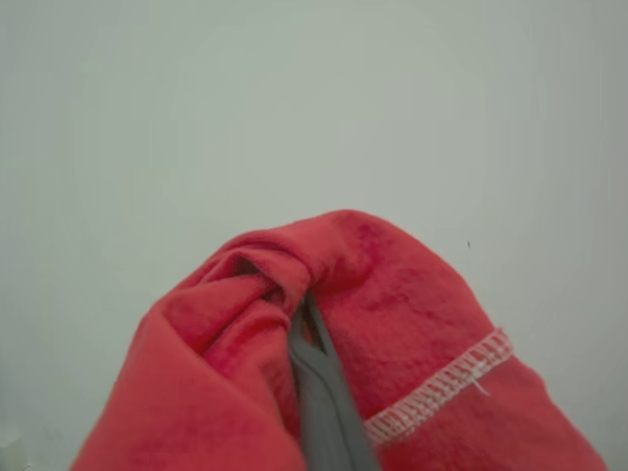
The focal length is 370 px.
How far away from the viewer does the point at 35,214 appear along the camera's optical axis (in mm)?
680

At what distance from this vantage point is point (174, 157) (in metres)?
0.588

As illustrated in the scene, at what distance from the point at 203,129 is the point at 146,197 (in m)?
0.156

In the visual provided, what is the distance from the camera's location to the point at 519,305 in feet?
1.567

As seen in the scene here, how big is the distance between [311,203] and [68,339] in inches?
23.01

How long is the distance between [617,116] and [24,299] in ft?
3.407

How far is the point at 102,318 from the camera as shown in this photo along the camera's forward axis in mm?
659

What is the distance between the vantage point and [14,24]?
64.7cm

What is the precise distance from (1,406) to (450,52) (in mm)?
1170

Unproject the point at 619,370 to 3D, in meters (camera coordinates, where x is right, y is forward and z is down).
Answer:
(0.387, 0.454, 0.170)

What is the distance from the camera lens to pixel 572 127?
0.444m

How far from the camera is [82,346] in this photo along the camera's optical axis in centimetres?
68.0

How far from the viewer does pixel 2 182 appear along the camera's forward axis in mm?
698

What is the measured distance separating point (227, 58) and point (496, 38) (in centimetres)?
35.6

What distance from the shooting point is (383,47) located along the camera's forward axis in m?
0.492

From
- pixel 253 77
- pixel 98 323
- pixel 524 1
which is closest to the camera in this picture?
pixel 524 1

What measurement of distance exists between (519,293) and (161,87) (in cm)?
60.5

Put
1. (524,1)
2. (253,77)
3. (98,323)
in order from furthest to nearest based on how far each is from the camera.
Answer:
(98,323) > (253,77) > (524,1)

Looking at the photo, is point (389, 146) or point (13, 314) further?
point (13, 314)

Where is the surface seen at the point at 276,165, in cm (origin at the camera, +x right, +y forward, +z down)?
(-5.9, 54.4, -10.2)

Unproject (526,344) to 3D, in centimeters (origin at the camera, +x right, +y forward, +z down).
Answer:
(28.0, 47.9, 14.4)

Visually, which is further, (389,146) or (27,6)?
(27,6)

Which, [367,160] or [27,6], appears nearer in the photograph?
[367,160]
